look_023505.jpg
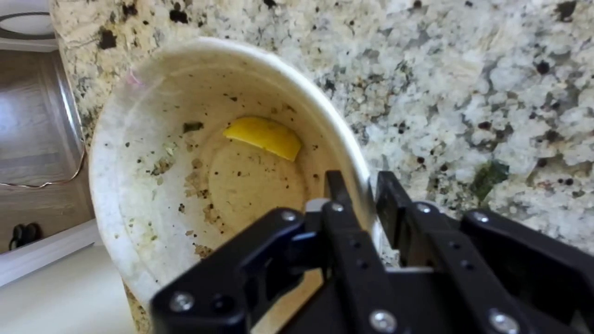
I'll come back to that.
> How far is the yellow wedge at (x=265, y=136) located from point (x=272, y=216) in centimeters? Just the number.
11
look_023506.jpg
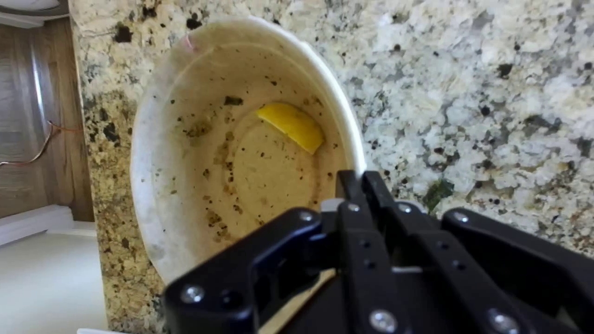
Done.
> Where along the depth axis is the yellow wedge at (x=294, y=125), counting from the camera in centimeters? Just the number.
26
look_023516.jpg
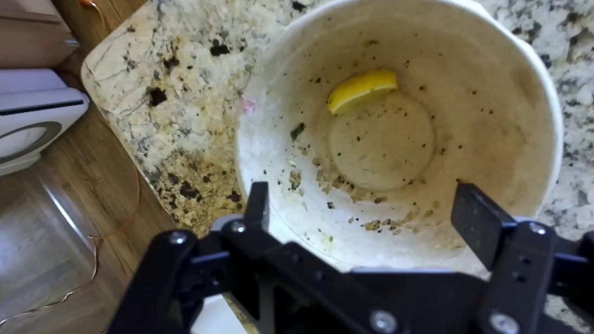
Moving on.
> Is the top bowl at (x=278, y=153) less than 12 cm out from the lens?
nope
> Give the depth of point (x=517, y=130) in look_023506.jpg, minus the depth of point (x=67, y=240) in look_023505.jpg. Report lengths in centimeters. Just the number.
-132
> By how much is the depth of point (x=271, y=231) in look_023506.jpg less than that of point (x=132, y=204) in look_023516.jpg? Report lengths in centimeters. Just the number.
148
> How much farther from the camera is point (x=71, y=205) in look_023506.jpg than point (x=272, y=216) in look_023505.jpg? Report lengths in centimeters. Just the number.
161
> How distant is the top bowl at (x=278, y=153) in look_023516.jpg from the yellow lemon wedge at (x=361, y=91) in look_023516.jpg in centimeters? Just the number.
8
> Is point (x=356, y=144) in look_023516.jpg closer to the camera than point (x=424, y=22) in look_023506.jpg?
nope
